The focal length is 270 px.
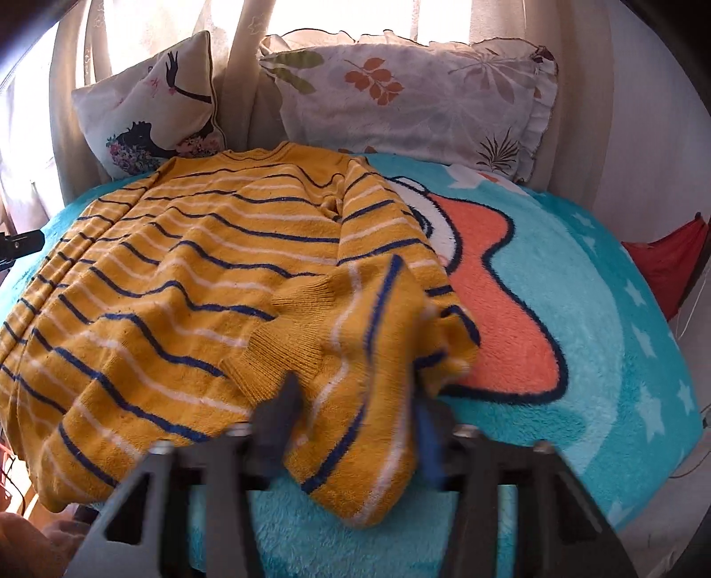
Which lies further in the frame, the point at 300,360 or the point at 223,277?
the point at 223,277

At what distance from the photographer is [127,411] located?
0.323 feet

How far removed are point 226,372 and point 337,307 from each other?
0.214ft

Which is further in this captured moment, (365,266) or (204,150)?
(204,150)

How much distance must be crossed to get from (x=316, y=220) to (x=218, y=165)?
270mm

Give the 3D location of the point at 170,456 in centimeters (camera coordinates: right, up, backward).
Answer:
(-5.0, -4.2, -5.5)

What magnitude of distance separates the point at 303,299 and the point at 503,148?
44.7 centimetres

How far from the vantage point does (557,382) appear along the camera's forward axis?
0.437 ft

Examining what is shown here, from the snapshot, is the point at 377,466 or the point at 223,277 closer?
the point at 377,466

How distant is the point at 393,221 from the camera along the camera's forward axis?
0.613ft

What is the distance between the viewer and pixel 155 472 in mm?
48

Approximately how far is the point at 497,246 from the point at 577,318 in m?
0.103

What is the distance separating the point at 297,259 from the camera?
194 millimetres

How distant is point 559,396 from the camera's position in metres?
0.126

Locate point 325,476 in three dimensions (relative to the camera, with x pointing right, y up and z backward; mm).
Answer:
(-9, -62, -85)

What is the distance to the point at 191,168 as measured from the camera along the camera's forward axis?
1.157ft

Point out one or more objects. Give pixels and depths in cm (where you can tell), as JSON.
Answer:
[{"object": "sweater", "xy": [186, 276], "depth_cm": 16.1}, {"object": "red cloth", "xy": [667, 262]}]

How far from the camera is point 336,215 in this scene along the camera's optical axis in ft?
0.749
